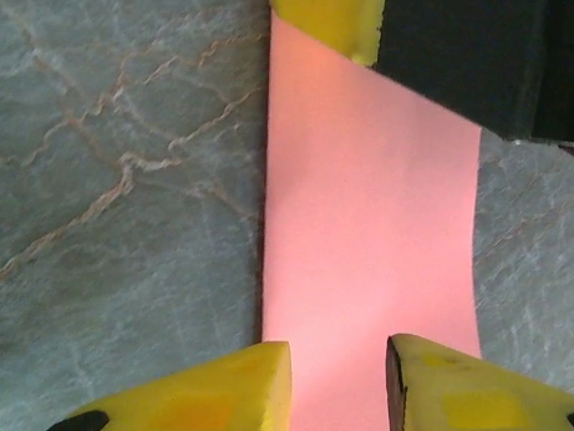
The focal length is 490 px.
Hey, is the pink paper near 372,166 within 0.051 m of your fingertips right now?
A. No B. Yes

A

